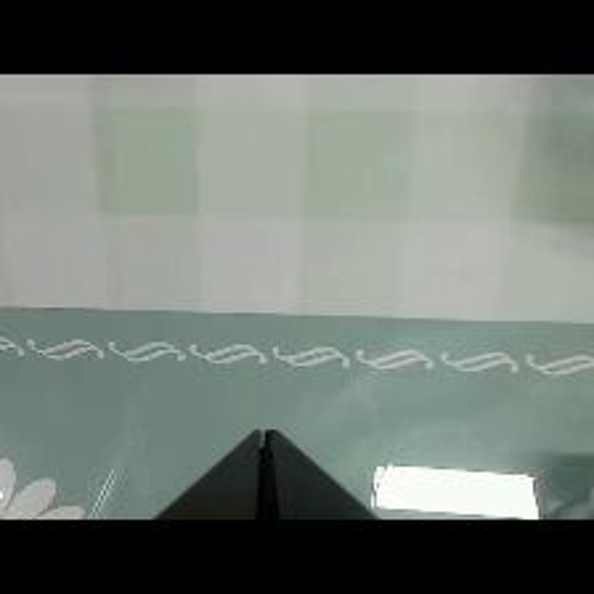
Out of point (197,128) and point (192,396), closest to the camera is point (197,128).
Point (351,460) has a depth from the camera of 290 mm.
In the depth comparison of point (152,269) and point (263,470), the closer one is point (263,470).
Of point (41,314) and point (433,91), the one with the larger depth is point (41,314).
